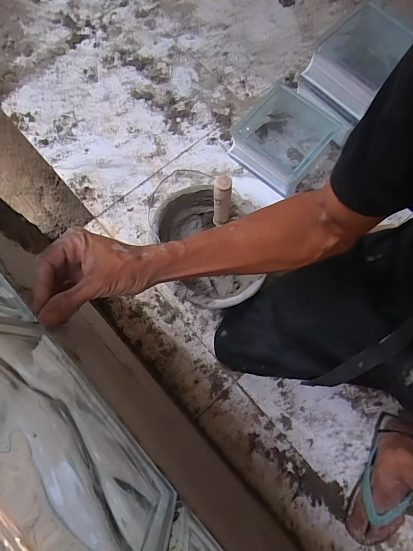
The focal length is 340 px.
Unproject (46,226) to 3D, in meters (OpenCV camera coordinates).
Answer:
(-0.396, -0.121, 0.846)

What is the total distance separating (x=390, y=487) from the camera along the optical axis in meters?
0.62

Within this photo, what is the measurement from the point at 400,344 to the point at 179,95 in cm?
81.6

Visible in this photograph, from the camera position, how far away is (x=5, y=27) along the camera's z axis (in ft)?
3.21

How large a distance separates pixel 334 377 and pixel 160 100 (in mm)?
811

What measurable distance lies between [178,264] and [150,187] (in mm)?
525

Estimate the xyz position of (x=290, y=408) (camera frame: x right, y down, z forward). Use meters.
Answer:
(0.177, 0.282, 0.722)

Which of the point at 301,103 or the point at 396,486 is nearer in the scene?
the point at 396,486

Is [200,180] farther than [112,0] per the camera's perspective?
No

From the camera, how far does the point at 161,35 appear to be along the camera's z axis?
3.176ft

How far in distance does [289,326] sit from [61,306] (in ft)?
1.22

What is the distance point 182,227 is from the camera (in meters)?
0.73

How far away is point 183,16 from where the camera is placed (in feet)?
3.23

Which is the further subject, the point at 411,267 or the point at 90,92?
the point at 90,92

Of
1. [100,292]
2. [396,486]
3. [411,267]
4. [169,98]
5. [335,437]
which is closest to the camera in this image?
[100,292]

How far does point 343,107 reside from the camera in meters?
0.80

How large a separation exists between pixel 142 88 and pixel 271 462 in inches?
38.23

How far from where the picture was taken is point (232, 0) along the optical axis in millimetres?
982

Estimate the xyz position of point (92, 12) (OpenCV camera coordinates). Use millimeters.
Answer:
(-323, -749, 972)

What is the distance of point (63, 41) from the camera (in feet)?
3.18

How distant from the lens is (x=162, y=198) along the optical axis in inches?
33.70

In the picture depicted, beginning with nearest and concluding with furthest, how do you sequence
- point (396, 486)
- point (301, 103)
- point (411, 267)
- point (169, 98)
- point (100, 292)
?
point (100, 292), point (411, 267), point (396, 486), point (301, 103), point (169, 98)

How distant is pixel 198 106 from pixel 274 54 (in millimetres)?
272
